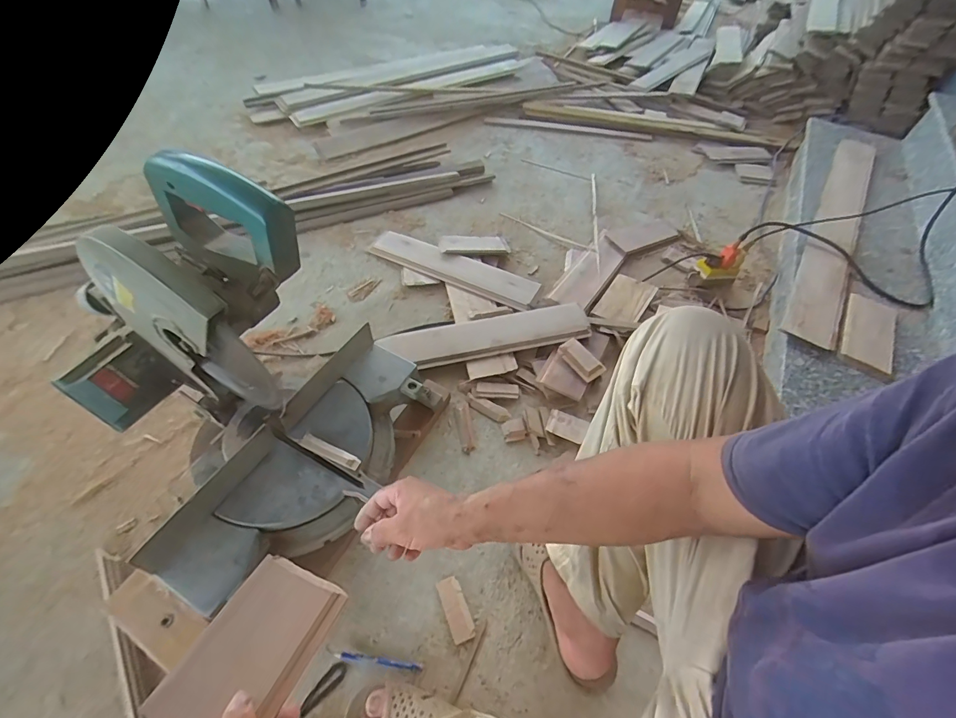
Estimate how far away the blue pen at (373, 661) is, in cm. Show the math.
Edges: (335, 655), (422, 667)
True span across the view ≈ 12.1 cm
Apparent span = sqrt((422 - 335)^2 + (667 - 655)^2) = 88 px
Focal length ≈ 430 px
Distance from the camera = focal length * true span / apparent span = 430 * 12.1 / 88 = 59.1 cm
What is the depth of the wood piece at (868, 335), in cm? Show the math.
Edges: (876, 300), (864, 366)
True span across the view ≈ 13.3 cm
Apparent span = sqrt((876 - 864)^2 + (366 - 300)^2) = 67 px
Distance from the camera = focal length * true span / apparent span = 430 * 13.3 / 67 = 85.4 cm
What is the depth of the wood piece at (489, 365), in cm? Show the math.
Edges: (467, 371), (516, 362)
True span across the view ≈ 10.4 cm
Apparent span = sqrt((516 - 467)^2 + (371 - 362)^2) = 50 px
Distance from the camera = focal length * true span / apparent span = 430 * 10.4 / 50 = 89.4 cm
